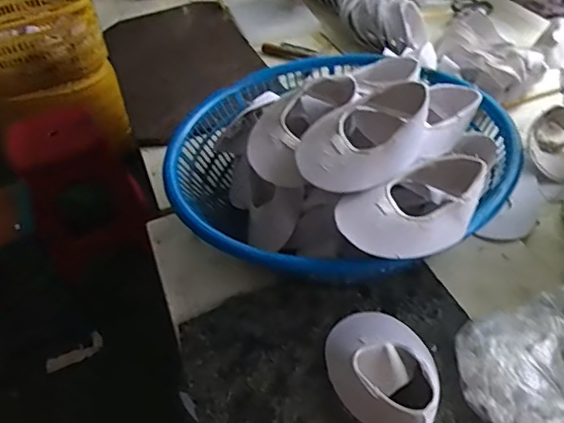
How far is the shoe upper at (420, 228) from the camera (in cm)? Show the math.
Opposite edges: (341, 233), (488, 172)
True size ~ 19.5 cm
Apparent size = sqrt((488 - 341)**2 + (233 - 172)**2) = 159 px
Focal length ~ 520 px
Depth = focal length * true size / apparent size = 520 * 19.5 / 159 = 63.8 cm
